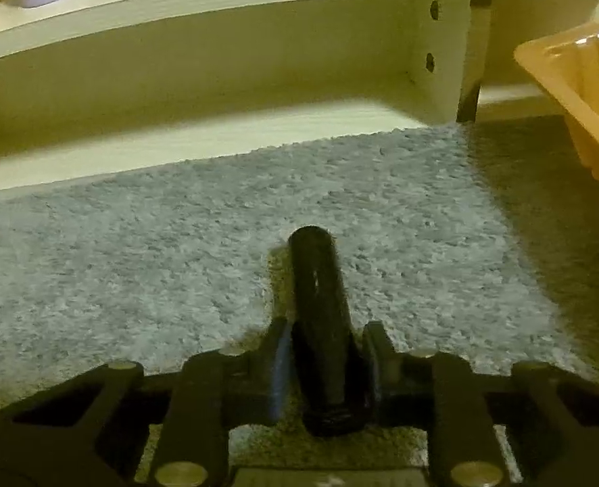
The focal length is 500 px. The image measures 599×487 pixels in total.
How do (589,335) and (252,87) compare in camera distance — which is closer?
(589,335)

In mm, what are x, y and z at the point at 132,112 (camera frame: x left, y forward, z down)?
(113, 315, -86)

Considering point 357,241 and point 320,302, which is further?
point 357,241

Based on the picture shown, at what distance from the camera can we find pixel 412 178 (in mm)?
234

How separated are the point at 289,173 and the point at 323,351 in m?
0.115

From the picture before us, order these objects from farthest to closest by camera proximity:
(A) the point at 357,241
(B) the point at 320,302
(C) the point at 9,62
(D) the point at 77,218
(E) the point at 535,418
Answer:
(C) the point at 9,62
(D) the point at 77,218
(A) the point at 357,241
(B) the point at 320,302
(E) the point at 535,418

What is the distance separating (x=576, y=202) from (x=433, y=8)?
138mm

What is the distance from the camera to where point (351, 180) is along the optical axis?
236 mm

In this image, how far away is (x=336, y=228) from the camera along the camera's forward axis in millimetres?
214

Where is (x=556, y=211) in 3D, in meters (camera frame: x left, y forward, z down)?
(-0.118, 0.211, -0.014)

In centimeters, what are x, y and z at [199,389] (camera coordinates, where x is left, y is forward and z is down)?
(1.8, 8.6, 2.6)

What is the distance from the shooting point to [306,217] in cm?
22.1

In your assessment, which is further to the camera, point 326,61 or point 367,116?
point 326,61

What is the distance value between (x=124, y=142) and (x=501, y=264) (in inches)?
8.81

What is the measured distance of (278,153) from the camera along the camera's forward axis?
25.4 cm

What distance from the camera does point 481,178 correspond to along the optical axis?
0.230 m

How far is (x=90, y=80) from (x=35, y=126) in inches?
2.22

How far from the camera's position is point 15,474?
5.7 cm

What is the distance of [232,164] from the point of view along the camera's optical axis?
25.0 centimetres

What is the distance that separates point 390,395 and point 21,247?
7.84 inches

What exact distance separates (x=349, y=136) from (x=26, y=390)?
194 millimetres

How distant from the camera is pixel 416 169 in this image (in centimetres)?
23.8

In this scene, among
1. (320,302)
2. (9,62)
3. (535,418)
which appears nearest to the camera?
(535,418)
